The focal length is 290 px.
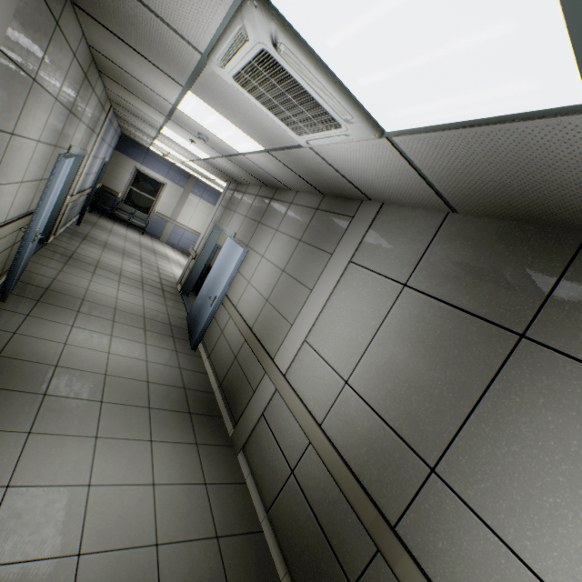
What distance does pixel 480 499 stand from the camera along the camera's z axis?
1.62 metres

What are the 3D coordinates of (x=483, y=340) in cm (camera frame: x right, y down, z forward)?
(125, 32, 189)

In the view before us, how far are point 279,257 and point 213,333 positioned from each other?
1975 millimetres

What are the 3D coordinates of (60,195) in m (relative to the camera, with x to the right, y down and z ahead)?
(-4.73, -1.95, 5.97)

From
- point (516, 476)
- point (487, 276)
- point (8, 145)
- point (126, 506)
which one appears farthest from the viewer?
point (8, 145)

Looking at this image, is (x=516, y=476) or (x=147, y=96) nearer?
(x=516, y=476)

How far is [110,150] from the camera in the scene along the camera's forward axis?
402 inches

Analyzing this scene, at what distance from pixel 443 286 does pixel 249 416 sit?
259cm

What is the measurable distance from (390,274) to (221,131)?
2.78 m

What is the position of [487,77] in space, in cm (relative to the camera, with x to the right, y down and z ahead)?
(74, -80, 109)

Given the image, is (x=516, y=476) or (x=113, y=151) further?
(x=113, y=151)

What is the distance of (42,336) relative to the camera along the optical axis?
3.60m

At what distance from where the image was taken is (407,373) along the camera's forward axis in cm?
221

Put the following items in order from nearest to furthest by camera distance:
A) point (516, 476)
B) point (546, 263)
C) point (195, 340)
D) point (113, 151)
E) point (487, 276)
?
point (516, 476) < point (546, 263) < point (487, 276) < point (195, 340) < point (113, 151)

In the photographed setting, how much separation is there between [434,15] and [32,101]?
3.27 m

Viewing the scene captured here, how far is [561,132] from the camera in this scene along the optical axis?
1.14 metres

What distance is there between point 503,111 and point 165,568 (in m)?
3.34

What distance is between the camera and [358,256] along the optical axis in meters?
3.07

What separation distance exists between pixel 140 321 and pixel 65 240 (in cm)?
380

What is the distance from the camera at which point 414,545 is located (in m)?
1.79

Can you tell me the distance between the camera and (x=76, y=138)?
474cm

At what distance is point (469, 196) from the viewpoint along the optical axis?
1983mm

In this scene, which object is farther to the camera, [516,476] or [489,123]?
[516,476]
